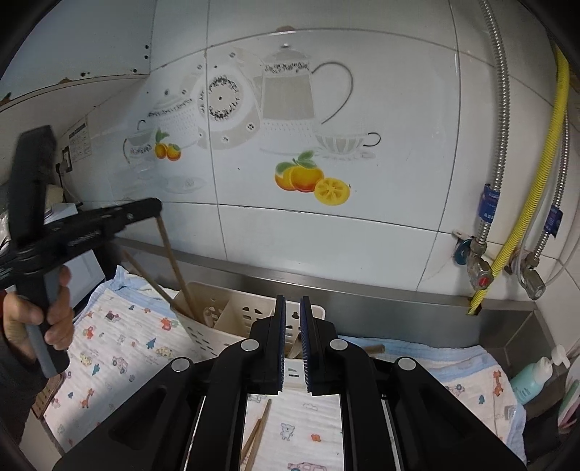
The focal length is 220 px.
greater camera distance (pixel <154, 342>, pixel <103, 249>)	pixel <103, 249>
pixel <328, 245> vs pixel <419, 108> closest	pixel <419, 108>
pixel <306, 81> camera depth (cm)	21.1
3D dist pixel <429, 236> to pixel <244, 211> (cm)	27.3
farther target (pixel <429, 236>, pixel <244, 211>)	pixel <244, 211>
